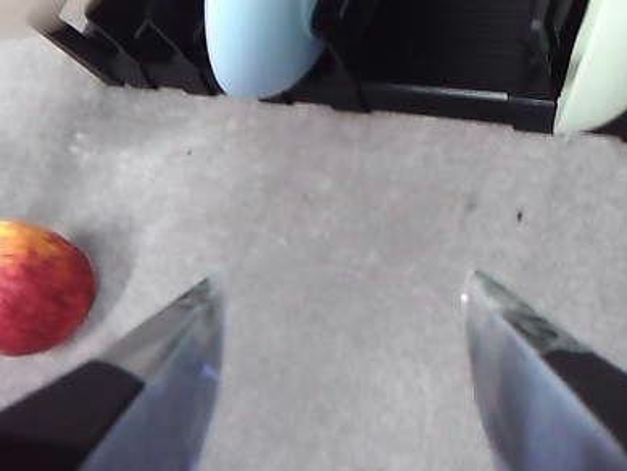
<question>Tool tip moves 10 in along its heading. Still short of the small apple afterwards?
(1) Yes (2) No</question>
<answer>(2) No</answer>
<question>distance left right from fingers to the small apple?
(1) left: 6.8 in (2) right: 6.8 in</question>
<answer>(1) left: 6.8 in</answer>
